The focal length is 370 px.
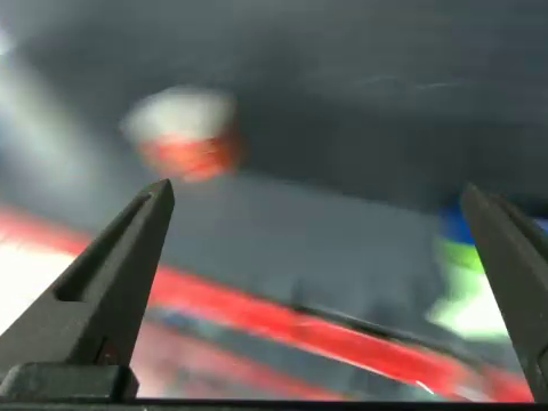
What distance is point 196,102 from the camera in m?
0.426

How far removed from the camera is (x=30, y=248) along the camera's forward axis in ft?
1.569

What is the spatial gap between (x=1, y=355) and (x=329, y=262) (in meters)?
0.318

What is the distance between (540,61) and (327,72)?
232 mm

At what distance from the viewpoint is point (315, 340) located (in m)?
0.338

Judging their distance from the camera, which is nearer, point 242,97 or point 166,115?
point 166,115

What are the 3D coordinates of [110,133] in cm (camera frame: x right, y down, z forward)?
(-23.1, -10.3, 54.4)

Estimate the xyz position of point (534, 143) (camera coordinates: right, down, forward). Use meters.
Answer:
(0.289, -0.069, 0.407)

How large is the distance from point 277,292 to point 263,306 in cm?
1.9

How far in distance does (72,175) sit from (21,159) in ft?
0.336

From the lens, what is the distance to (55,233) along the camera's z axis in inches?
17.73

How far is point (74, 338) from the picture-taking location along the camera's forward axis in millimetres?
71

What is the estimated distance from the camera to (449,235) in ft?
1.181

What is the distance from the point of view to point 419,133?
1.459ft

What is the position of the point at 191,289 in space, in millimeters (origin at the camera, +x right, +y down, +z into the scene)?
(-83, 85, 386)

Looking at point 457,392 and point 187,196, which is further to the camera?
point 187,196

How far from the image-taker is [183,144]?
0.420m

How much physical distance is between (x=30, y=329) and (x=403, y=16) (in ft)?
1.409

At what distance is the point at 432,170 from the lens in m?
0.409

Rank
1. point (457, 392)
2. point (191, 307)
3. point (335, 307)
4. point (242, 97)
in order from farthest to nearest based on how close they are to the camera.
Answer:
1. point (242, 97)
2. point (191, 307)
3. point (335, 307)
4. point (457, 392)

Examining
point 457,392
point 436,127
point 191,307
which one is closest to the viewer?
point 457,392

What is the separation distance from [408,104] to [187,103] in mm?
267

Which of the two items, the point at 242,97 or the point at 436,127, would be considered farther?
the point at 242,97
